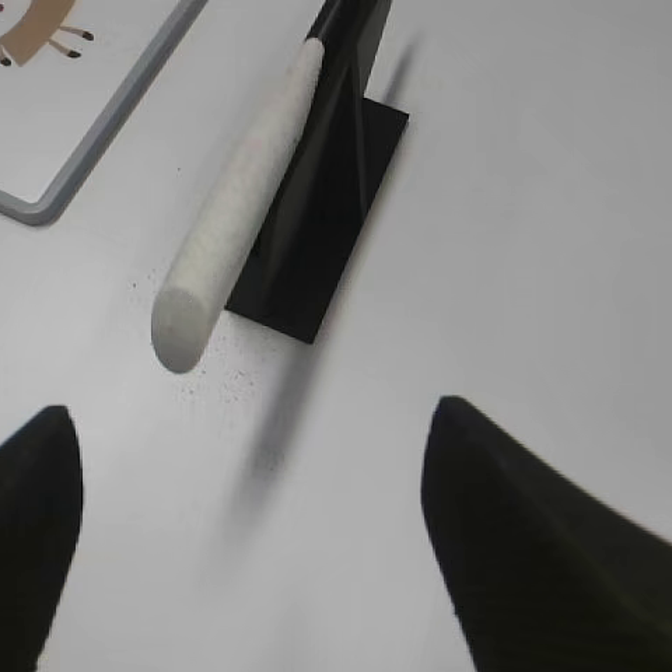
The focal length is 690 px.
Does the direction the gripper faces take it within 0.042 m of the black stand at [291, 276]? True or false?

False

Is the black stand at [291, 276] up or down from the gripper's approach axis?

Down

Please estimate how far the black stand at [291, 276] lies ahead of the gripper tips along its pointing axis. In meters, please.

0.240 m

